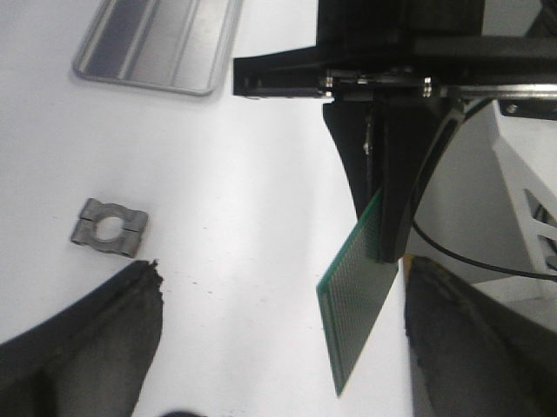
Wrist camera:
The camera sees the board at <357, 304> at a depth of 6.7 in.
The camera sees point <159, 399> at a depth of 11.7 in.
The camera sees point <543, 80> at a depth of 6.1 in.
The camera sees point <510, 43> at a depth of 5.8 in.
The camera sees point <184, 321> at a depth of 12.7 in.
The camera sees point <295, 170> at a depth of 15.7 in.
